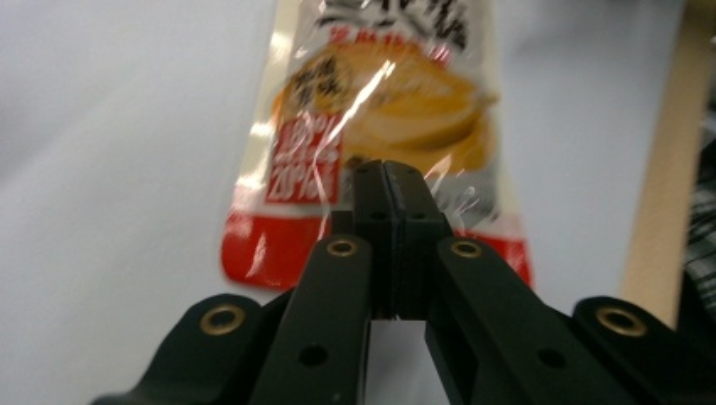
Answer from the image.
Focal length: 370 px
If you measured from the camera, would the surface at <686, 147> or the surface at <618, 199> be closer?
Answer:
the surface at <618, 199>
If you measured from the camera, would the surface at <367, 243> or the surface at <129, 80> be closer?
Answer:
the surface at <367, 243>
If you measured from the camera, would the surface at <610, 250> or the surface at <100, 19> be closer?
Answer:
the surface at <610, 250>
